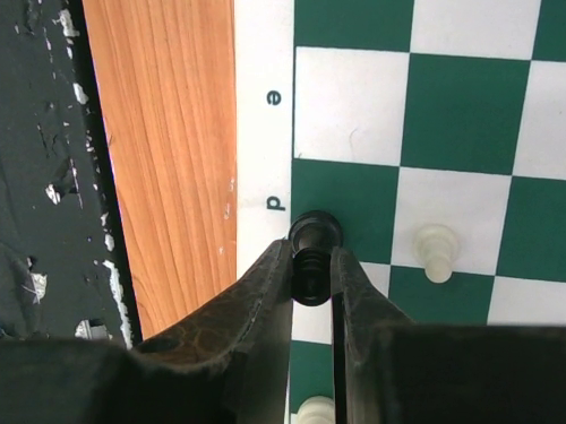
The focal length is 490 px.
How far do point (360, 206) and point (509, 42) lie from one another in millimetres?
71

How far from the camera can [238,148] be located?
17.2 cm

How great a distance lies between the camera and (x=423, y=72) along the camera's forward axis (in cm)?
14.8

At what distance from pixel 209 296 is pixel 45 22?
115 millimetres

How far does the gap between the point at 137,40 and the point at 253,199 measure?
0.220 feet

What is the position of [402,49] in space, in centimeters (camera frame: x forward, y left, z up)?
(14.8, -3.8, 5.1)

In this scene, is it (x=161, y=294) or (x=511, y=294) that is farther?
(x=161, y=294)

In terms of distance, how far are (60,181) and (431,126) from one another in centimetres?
14.1

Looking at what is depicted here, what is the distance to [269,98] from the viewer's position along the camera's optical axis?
16.3 cm

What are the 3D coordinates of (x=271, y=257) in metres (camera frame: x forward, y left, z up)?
(0.132, 0.003, -0.012)

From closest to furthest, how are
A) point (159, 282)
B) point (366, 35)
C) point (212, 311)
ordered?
point (212, 311)
point (366, 35)
point (159, 282)

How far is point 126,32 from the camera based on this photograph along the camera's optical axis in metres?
0.168

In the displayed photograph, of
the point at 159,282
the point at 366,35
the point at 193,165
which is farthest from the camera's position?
the point at 159,282

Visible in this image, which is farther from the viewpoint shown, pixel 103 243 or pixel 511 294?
pixel 103 243

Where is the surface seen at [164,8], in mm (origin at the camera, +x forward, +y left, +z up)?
(162, 39, 67)

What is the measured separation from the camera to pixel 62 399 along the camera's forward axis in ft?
0.109

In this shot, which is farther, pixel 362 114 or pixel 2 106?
pixel 2 106

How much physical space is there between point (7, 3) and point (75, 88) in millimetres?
35

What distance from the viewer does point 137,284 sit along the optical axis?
0.668ft

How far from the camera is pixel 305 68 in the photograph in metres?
0.157

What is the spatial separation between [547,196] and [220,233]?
0.117 meters

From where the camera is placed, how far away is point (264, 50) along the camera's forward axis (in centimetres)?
15.8

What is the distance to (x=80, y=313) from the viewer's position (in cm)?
21.7
